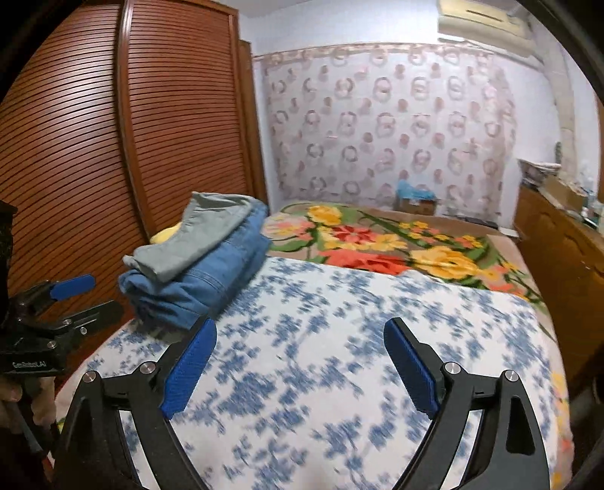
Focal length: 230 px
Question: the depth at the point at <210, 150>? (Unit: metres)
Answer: 1.13

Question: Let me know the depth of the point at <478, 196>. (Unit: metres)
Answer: 1.54

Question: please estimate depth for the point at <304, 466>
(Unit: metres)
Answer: 0.21

